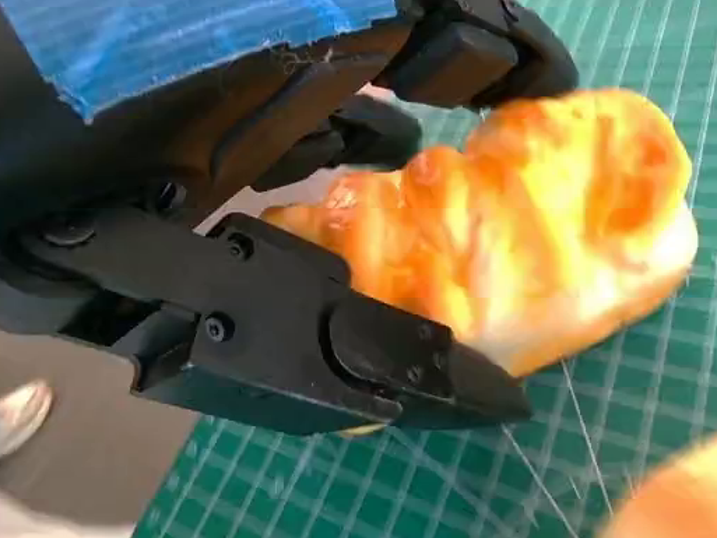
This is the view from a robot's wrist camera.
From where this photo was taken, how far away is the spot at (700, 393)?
11.0 centimeters
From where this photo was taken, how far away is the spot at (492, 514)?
11.5 centimeters
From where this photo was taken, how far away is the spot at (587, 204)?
10.9 centimeters
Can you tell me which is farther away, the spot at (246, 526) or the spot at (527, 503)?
The spot at (246, 526)
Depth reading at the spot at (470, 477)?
12.0 centimeters
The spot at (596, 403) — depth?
11.8 centimeters
